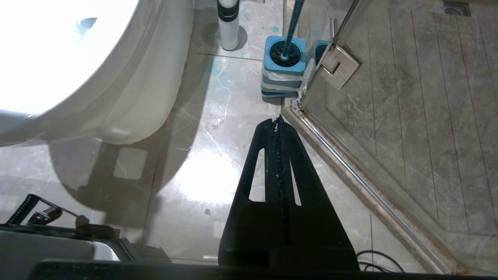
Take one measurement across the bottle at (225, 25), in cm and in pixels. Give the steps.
Actual size ~ 5.9 cm
Endpoints: (218, 25), (239, 25)
Size in pixels = 239 - 218 = 21 px
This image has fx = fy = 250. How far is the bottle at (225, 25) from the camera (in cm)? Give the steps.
Distance from the camera = focal length * actual size / size in pixels = 250 * 5.9 / 21 = 70.2 cm
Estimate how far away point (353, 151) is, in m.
0.627
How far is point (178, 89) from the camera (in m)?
0.751
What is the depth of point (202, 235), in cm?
62.4
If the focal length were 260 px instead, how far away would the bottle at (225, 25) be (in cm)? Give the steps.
Distance from the camera = focal length * actual size / size in pixels = 260 * 5.9 / 21 = 73.0 cm
